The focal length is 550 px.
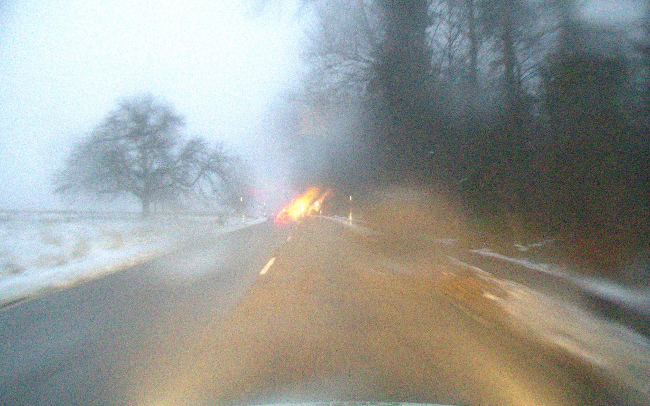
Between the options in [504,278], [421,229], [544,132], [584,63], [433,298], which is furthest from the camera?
[421,229]

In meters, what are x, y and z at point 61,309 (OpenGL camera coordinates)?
(-4.16, -1.61, -8.45)

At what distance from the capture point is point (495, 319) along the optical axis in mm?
7751

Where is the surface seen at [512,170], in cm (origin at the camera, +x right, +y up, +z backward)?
(619, 96, -1860)

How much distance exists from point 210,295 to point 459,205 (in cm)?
1945

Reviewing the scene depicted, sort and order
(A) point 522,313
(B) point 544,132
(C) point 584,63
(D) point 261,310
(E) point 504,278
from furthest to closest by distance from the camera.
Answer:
(B) point 544,132 > (C) point 584,63 > (E) point 504,278 > (D) point 261,310 > (A) point 522,313

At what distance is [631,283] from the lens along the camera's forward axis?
11.3 metres

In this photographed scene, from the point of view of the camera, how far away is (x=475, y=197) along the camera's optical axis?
22.3m

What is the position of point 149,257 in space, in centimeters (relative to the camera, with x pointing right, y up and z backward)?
(-527, -162, -1594)

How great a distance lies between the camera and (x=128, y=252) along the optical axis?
17.7m

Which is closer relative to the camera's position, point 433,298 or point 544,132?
point 433,298

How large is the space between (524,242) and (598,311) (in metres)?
10.7

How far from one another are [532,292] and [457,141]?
1589 centimetres

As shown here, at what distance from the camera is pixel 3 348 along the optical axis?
20.2 ft

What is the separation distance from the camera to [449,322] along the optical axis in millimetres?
7501

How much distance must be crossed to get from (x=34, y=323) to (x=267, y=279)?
488 cm

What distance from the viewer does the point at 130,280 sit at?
11269 mm

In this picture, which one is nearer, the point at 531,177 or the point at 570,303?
the point at 570,303

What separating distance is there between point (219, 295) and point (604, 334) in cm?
610

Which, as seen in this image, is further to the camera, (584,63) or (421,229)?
(421,229)

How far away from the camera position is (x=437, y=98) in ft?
84.6

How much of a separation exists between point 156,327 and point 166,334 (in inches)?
16.3

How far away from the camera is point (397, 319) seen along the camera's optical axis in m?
7.64
